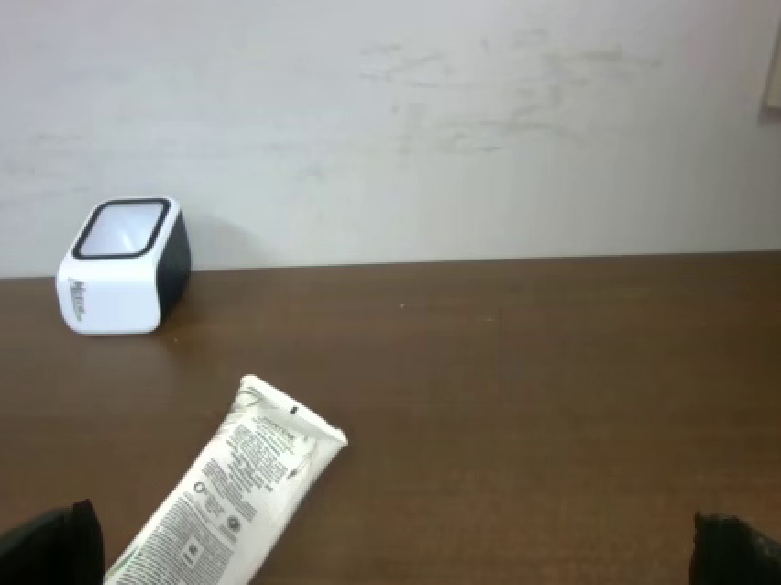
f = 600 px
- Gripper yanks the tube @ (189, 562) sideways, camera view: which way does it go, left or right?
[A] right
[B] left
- [A] right
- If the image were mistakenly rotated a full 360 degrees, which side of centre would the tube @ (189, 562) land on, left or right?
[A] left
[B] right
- [A] left
